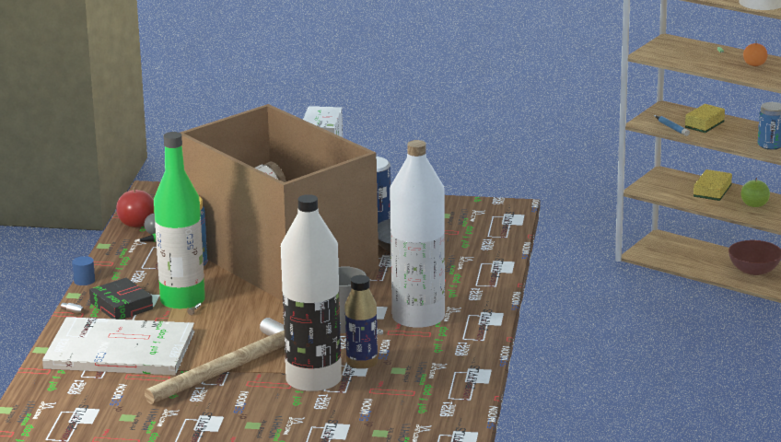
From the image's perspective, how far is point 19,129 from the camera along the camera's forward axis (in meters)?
5.905

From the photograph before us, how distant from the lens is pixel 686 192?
5.700 m

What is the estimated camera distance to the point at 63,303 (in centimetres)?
369.2

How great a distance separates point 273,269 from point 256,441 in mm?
478

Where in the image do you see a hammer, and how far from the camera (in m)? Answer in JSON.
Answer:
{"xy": [221, 363], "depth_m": 3.473}

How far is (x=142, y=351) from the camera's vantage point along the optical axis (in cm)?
352.6

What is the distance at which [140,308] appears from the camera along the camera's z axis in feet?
12.072

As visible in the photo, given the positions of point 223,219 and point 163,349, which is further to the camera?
point 223,219

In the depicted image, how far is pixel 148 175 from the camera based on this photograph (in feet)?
20.800

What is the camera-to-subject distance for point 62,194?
5.971 meters

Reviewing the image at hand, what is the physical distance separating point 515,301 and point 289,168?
1.664 ft

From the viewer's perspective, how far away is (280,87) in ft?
22.814

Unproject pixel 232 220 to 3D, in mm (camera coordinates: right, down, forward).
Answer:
(-271, -1, 3763)

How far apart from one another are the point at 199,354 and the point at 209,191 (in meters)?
0.361

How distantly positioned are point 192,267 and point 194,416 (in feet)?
1.234

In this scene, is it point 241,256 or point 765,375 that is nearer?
point 241,256

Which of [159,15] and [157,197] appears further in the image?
[159,15]

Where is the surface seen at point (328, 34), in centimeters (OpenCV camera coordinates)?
(-20.9, -62.8, 738.2)
